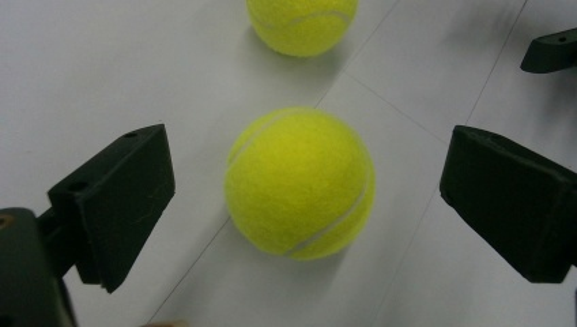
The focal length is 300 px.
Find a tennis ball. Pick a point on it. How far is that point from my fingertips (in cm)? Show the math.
Where the fingertips would meet: at (301, 150), depth ~ 10.8 cm
Tennis ball: at (300, 183), depth ~ 10.4 cm
Ahead = object depth - fingertip depth = 10.4 - 10.8 = -0.4 cm
Right of the fingertips ~ -0.1 cm
Down from the fingertips ~ 1.2 cm
Total distance = sqrt(ahead**2 + right**2 + down**2) = sqrt((-0.4)**2 + (-0.1)**2 + 1.2**2) = 1.3 cm
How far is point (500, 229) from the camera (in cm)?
7.2
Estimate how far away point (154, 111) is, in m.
0.17
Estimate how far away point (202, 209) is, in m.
0.15
